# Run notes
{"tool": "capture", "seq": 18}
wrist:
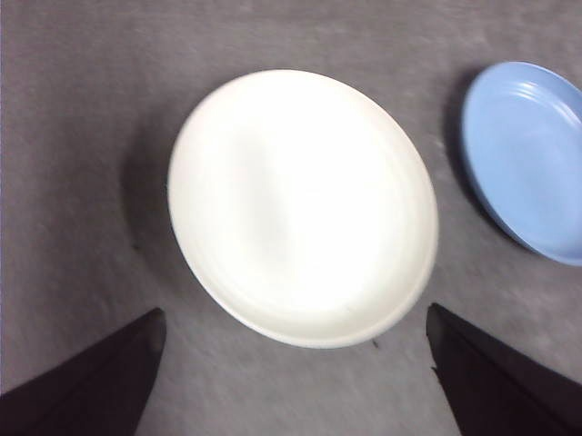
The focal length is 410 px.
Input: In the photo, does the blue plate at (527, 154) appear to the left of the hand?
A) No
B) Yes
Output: A
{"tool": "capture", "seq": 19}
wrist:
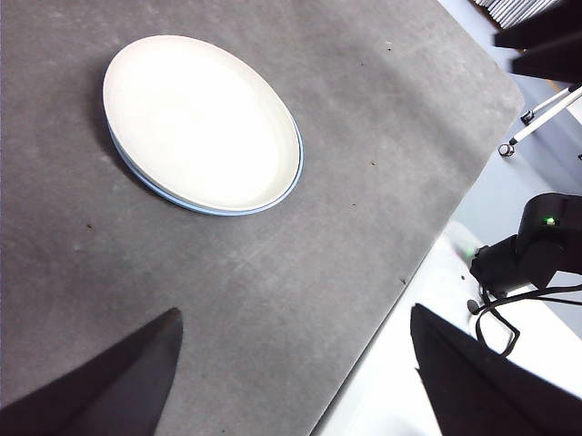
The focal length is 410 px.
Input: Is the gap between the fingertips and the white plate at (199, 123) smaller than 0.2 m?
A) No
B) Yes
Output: A
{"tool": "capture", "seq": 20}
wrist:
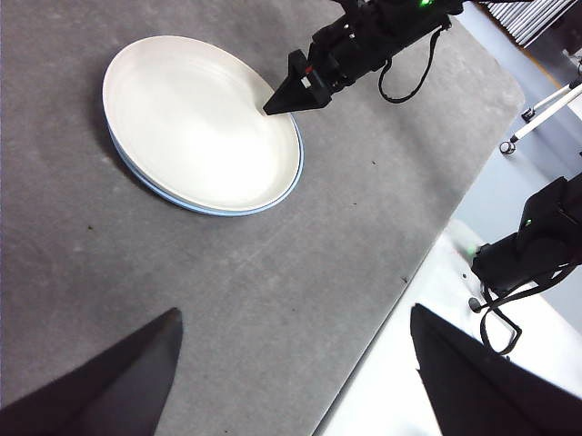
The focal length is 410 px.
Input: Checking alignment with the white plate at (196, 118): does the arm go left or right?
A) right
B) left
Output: B
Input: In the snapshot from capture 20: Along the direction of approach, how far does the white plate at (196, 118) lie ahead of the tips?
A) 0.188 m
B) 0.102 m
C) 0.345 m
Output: C
